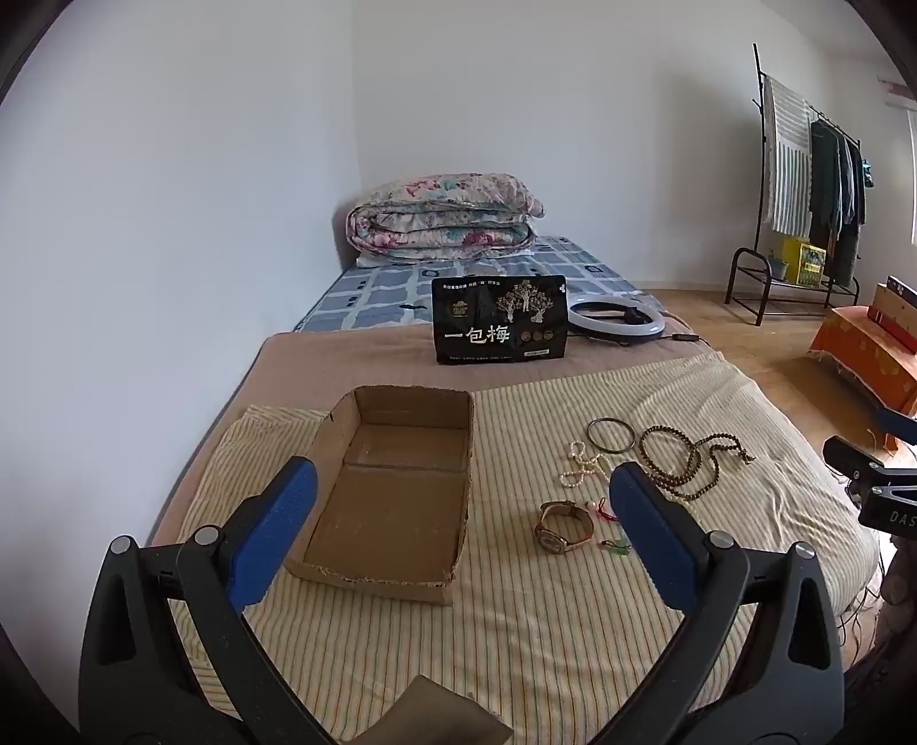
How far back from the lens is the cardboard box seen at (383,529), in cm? 33.6 centimeters
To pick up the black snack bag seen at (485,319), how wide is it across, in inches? 5.9 inches
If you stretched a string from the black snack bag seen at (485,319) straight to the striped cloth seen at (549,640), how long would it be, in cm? 49.3 centimeters
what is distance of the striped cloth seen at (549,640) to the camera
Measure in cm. 22.7 centimeters
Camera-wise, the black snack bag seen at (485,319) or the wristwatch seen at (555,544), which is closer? the wristwatch
